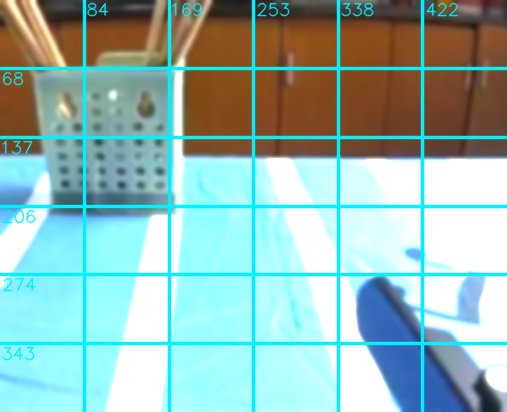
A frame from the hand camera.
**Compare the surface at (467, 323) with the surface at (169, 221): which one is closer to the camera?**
The surface at (467, 323).

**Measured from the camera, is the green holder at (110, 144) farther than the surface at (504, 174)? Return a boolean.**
False

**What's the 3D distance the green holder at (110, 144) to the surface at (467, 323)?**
~32.2 cm.

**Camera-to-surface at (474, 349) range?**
~27.8 cm.

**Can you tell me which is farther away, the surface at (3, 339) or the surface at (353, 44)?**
The surface at (353, 44).

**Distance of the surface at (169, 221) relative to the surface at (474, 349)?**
~27.7 cm.

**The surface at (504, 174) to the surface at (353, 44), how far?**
~105.7 cm.

